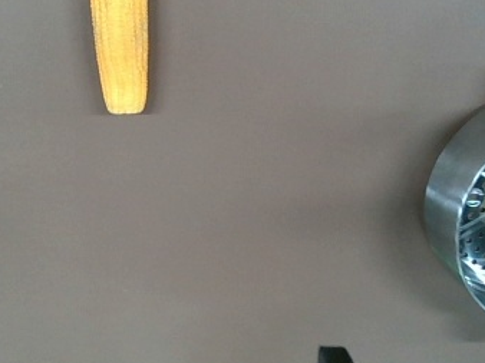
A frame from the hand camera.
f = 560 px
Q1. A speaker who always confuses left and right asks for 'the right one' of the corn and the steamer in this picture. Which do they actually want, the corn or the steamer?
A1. The corn

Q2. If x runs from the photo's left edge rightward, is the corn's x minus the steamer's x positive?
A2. No

